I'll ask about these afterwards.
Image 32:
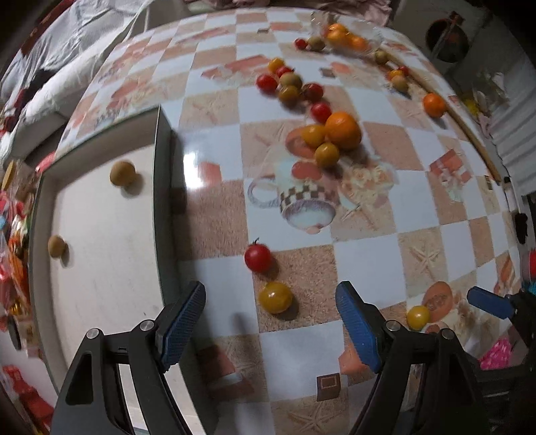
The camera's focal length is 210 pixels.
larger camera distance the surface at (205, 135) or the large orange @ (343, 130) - The surface at (205, 135)
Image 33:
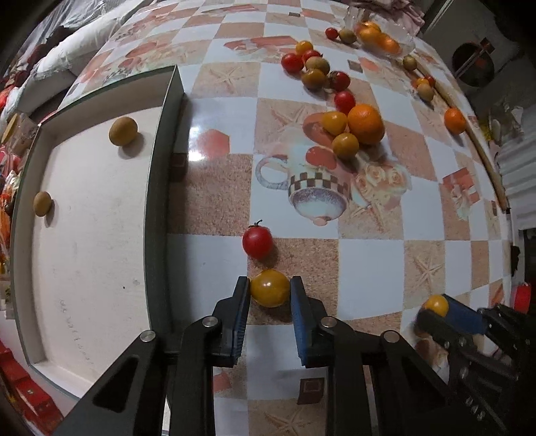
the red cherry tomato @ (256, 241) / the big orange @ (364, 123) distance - 125 millimeters
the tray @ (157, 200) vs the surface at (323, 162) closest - The tray @ (157, 200)
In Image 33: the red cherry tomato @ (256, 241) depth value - 126 millimeters
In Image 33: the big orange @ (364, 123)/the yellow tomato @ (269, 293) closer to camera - The yellow tomato
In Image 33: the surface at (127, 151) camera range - 140 millimeters
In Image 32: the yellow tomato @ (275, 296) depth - 133 millimeters
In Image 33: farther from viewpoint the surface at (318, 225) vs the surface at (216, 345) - The surface at (318, 225)
